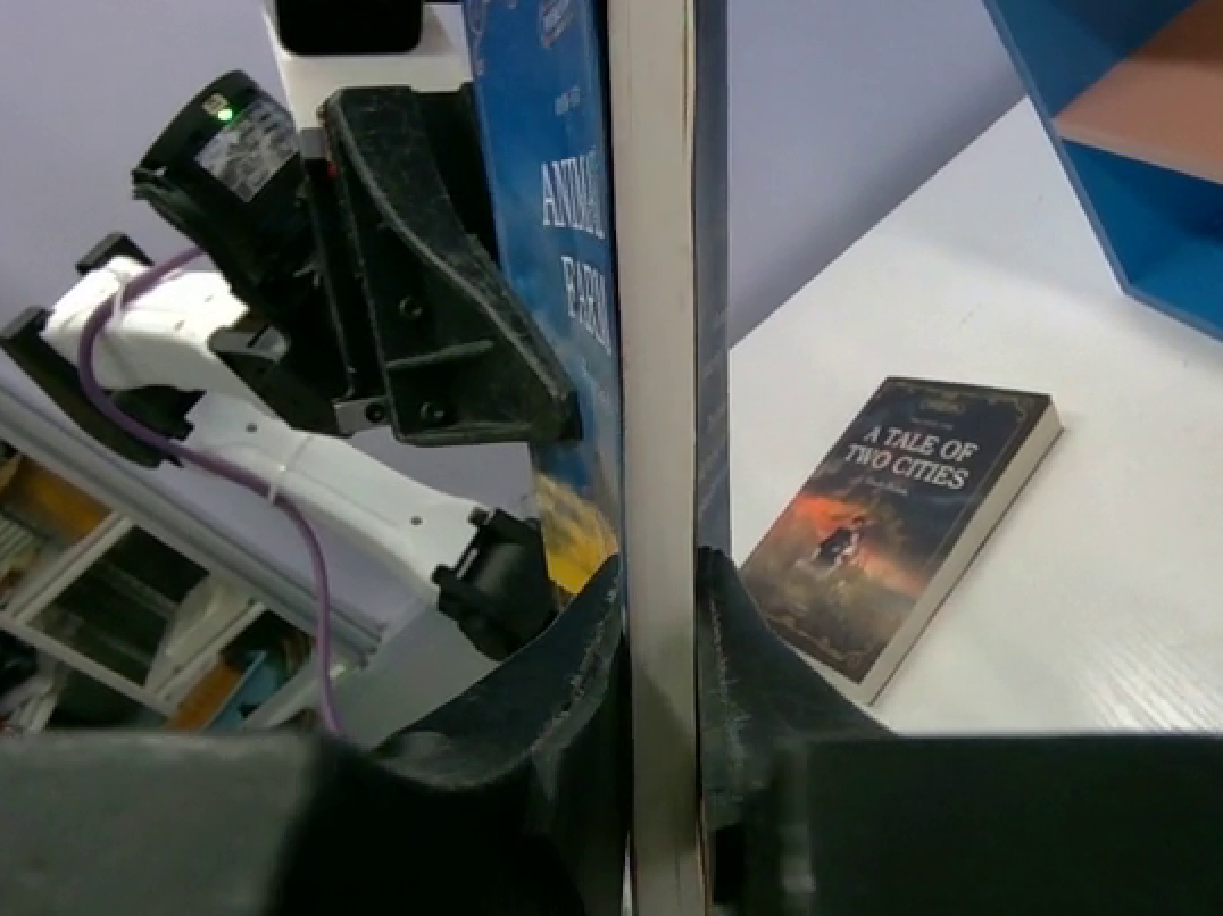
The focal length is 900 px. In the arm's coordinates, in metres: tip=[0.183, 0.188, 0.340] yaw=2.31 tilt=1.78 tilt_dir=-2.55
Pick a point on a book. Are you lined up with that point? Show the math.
Book: at (871, 544)
Spot straight below the gripper: below the image
Error right in the image ≈ -0.057 m
Error up in the image ≈ 0.306 m
Image right, in the arm's axes = (cos(yaw), sin(yaw)) = (cos(2.31), sin(2.31)) = (-0.674, 0.739)
Image up, in the arm's axes = (-sin(yaw), cos(yaw)) = (-0.739, -0.674)
Move = error right × image right + error up × image up = -0.057 × (-0.674, 0.739) + 0.306 × (-0.739, -0.674) = (-0.188, -0.248) m
New position = tip + move = (0.183, 0.188) + (-0.188, -0.248) = (-0.005, -0.060) m
Distance to move = √((-0.188)² + (-0.248)²) = 0.311 m
Lined up (within 0.02 m)? 0.311 ≥ 0.02, so no
